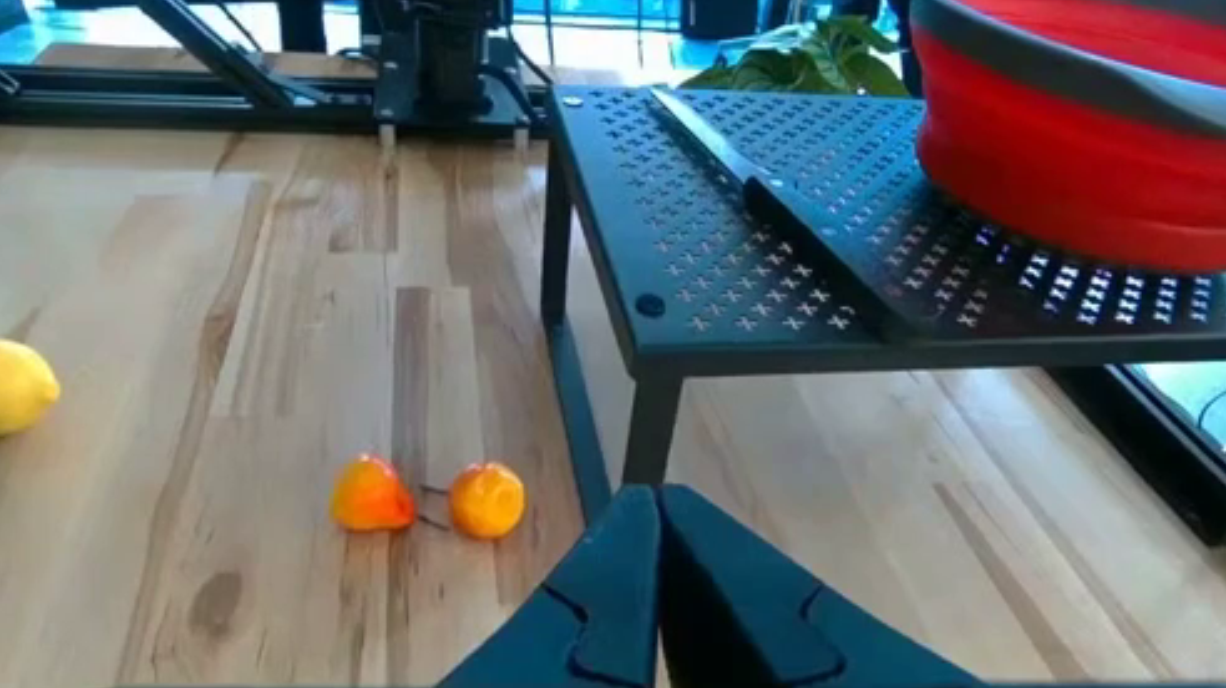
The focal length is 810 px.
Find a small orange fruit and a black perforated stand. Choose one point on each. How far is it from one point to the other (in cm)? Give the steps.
Small orange fruit: pixel (487, 487), depth: about 34.2 cm
Black perforated stand: pixel (726, 300), depth: about 27.0 cm
Difference in the image plane: about 11.5 cm
Depth difference = 34.2 - 27.0 = 7.2 cm
Straight-line distance = sqrt(difference in the image plane^2 + depth difference^2) = sqrt(11.5^2 + 7.2^2) = 13.6 cm
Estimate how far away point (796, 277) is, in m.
0.286
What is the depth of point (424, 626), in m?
0.316
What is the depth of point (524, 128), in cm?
65.8
